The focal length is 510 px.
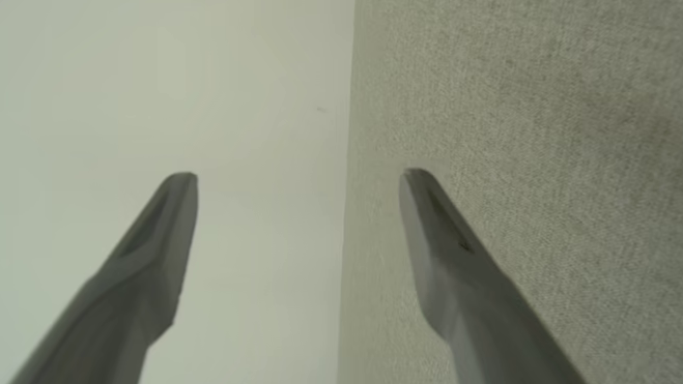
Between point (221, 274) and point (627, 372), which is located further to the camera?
point (221, 274)

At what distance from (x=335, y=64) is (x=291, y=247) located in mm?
274

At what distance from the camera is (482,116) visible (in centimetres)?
20.7

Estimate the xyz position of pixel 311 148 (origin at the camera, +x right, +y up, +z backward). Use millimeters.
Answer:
(-39, 58, -658)

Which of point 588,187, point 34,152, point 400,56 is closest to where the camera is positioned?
point 588,187

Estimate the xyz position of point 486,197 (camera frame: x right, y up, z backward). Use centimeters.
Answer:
(5.9, -0.2, -20.9)

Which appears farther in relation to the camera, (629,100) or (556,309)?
(556,309)

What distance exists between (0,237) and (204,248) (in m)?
0.27

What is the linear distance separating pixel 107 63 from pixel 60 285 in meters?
0.33

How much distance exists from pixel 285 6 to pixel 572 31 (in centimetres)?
45.8

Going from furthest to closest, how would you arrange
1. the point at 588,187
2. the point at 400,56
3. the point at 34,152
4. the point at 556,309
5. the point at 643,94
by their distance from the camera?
the point at 34,152, the point at 400,56, the point at 556,309, the point at 588,187, the point at 643,94

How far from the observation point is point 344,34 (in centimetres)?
59.0

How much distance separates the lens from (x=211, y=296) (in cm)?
75.0

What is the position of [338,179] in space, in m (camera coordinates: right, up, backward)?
(-0.004, 0.018, -0.684)

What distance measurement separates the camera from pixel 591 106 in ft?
0.50

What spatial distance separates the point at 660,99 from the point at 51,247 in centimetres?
71.9

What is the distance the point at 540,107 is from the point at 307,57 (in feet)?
1.50

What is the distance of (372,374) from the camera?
392 millimetres

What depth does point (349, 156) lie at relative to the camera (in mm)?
417

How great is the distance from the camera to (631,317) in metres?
0.15

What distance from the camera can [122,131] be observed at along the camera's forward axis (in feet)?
1.97

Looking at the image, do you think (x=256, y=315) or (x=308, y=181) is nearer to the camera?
(x=308, y=181)

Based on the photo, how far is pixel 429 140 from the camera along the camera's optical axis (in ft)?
0.84
